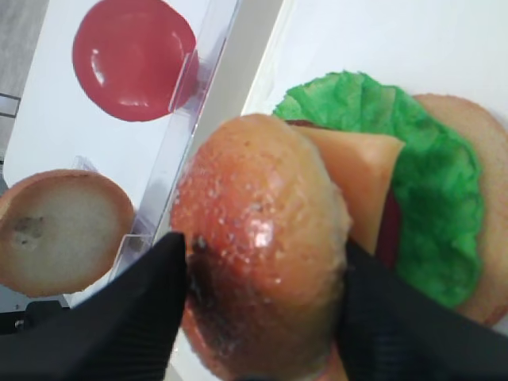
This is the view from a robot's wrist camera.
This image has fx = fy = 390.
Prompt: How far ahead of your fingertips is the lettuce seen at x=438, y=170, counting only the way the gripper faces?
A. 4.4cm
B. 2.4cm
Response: B

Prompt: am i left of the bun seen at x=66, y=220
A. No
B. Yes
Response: A

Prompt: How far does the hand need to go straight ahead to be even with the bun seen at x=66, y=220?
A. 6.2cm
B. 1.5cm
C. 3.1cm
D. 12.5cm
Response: D

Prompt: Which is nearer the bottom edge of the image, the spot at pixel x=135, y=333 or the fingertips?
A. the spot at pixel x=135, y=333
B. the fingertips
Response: A

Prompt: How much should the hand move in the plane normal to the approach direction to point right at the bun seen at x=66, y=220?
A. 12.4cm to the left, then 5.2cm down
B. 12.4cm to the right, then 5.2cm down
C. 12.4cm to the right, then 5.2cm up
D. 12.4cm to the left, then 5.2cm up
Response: A

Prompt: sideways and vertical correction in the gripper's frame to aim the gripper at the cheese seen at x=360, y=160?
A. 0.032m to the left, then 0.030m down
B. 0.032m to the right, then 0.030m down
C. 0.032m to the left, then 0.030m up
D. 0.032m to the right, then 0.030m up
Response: D

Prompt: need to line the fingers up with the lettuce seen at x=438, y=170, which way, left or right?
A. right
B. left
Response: A

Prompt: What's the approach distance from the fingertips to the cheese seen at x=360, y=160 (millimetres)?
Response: 8mm

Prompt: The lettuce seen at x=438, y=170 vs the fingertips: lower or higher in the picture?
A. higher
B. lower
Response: A

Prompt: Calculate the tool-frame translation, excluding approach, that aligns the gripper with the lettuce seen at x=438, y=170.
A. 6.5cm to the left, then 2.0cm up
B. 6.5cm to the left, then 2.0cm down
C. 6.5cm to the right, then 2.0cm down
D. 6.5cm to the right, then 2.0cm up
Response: D

